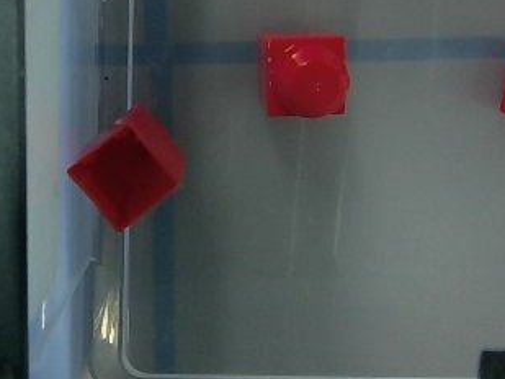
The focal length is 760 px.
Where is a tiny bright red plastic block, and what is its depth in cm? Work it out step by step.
Pixel: (133, 167)
Edges: (103, 134), (160, 202)
Size in the image = sqrt((160 - 103)^2 + (202 - 134)^2) = 89 px
True size: about 3.3 cm
Distance from the camera = focal length * true size / size in the image = 760 * 3.3 / 89 = 28.2 cm
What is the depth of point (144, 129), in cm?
29.4
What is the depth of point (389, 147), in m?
0.345
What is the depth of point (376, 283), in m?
0.353
